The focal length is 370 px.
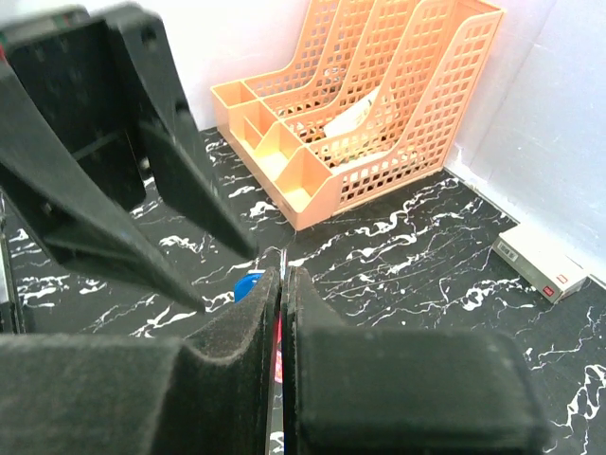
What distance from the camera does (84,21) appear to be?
0.145 meters

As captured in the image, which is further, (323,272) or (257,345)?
(323,272)

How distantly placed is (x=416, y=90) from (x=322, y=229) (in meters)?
0.297

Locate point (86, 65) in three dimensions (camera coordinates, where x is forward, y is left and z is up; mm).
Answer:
(152, 90, 68)

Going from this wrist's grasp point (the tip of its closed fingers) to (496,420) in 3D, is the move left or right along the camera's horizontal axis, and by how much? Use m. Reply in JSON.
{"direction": "right", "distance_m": 0.024}

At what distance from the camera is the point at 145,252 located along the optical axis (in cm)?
15.7

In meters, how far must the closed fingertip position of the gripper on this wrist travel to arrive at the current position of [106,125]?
0.110

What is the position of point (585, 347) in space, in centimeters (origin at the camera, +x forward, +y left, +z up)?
(46.9, -35.9, -14.8)

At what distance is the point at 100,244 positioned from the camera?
165 millimetres

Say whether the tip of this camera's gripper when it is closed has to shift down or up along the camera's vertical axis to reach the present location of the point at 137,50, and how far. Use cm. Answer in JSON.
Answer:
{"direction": "up", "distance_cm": 9.2}

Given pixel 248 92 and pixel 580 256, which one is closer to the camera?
pixel 580 256

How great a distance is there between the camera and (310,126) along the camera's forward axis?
2.206 feet

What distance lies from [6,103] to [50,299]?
45.4cm

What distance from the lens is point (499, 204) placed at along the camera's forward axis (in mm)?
640

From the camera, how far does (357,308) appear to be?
0.495 meters

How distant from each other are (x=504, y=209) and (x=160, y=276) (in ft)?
2.041

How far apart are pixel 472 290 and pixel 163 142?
0.477 m

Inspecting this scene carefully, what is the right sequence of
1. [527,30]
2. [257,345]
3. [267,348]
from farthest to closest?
[527,30], [267,348], [257,345]

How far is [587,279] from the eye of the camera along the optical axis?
54.1cm

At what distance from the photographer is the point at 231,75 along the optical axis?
744 millimetres

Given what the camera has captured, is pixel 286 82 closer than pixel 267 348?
No

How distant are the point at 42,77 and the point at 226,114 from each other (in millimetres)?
551

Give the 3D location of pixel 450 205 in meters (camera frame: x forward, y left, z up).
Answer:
(0.634, -0.250, 0.044)

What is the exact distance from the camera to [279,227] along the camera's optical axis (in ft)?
1.925

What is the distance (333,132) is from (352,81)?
97 millimetres

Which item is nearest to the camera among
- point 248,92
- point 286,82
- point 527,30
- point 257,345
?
point 257,345

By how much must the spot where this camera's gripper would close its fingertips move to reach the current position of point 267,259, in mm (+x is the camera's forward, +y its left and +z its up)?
(395, 45, -24)
